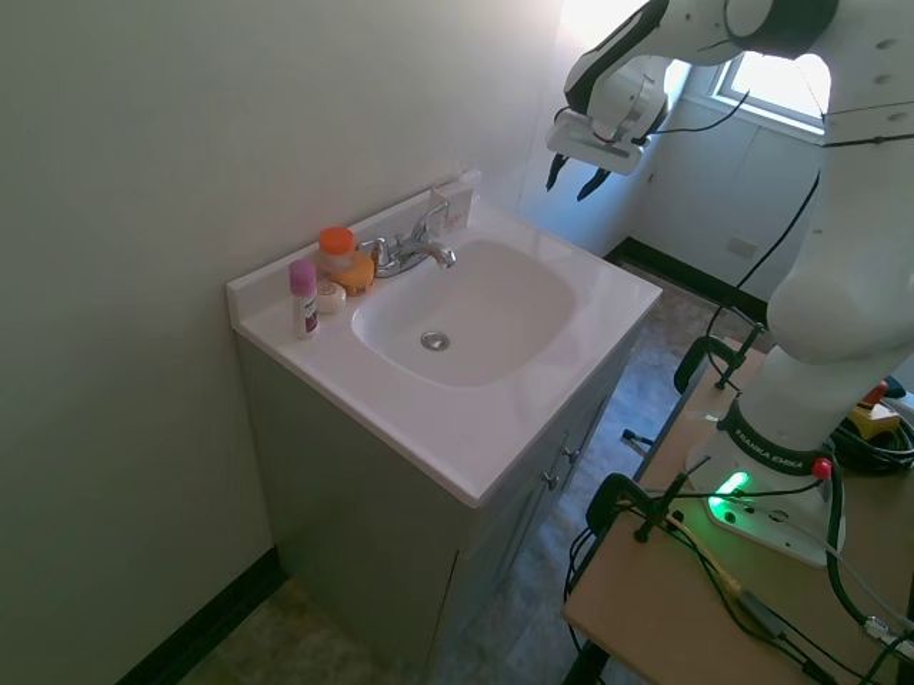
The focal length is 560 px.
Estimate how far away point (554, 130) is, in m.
1.101
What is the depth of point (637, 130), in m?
0.968
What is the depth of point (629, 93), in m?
0.932
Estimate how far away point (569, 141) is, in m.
1.119
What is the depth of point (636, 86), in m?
0.934
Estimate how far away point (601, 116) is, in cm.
95.8
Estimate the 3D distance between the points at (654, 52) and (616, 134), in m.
0.279
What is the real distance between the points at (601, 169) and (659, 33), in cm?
40.7
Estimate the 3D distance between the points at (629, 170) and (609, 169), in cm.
4.1
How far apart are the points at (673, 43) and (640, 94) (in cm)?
16.3
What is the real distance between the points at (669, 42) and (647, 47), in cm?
3.4
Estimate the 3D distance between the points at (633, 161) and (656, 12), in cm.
39.8
